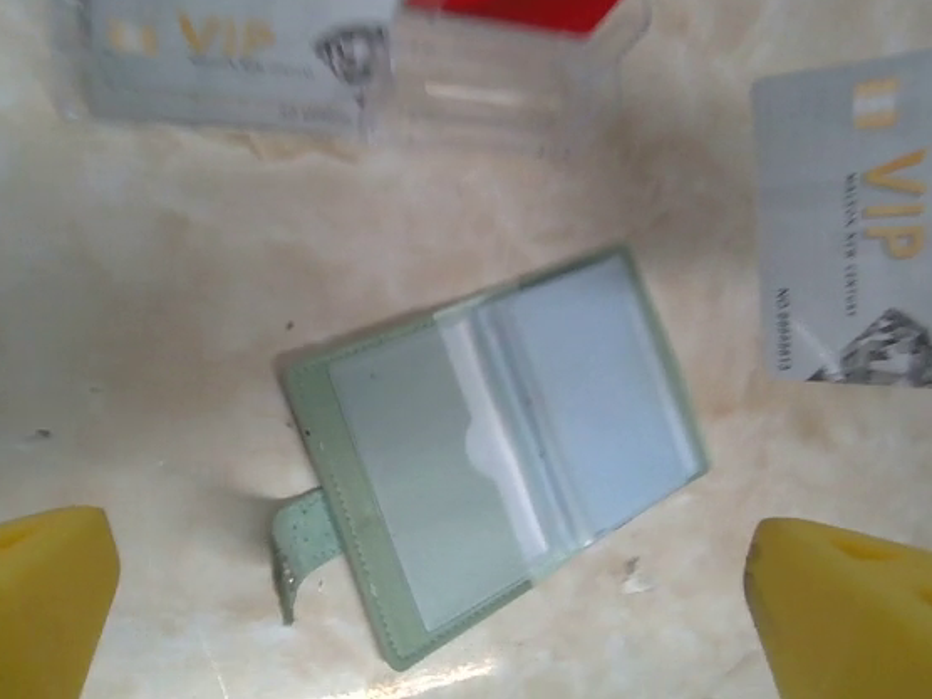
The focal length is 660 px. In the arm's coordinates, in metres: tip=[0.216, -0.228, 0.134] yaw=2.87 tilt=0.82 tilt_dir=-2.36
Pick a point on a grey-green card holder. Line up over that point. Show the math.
Grey-green card holder: pixel (488, 451)
Where the gripper would land: (241, 499)
Error right in the image ≈ 0.083 m
Error up in the image ≈ 0.015 m
Image right, in the arm's axes = (cos(yaw), sin(yaw)) = (cos(2.87), sin(2.87)) = (-0.963, 0.268)
Image up, in the arm's axes = (-sin(yaw), cos(yaw)) = (-0.268, -0.963)
Move = error right * image right + error up * image up = 0.083 * (-0.963, 0.268) + 0.015 * (-0.268, -0.963) = (-0.084, 0.008) m
Target = tip + move = (0.216, -0.228) + (-0.084, 0.008) = (0.132, -0.220) m
Length of the move = sqrt((-0.084)^2 + 0.008^2) = 0.084 m
Lined up before moving (within 0.02 m)? 0.084 >= 0.02, so no
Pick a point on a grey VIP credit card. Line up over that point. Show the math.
Grey VIP credit card: pixel (865, 217)
Where the gripper would land: (241, 499)
Error right in the image ≈ 0.125 m
Error up in the image ≈ 0.072 m
Image right, in the arm's axes = (cos(yaw), sin(yaw)) = (cos(2.87), sin(2.87)) = (-0.963, 0.268)
Image up, in the arm's axes = (-sin(yaw), cos(yaw)) = (-0.268, -0.963)
Move = error right * image right + error up * image up = 0.125 * (-0.963, 0.268) + 0.072 * (-0.268, -0.963) = (-0.140, -0.036) m
Target = tip + move = (0.216, -0.228) + (-0.140, -0.036) = (0.076, -0.264) m
Length of the move = sqrt((-0.140)^2 + (-0.036)^2) = 0.145 m
Lined up before moving (within 0.02 m)? 0.145 >= 0.02, so no
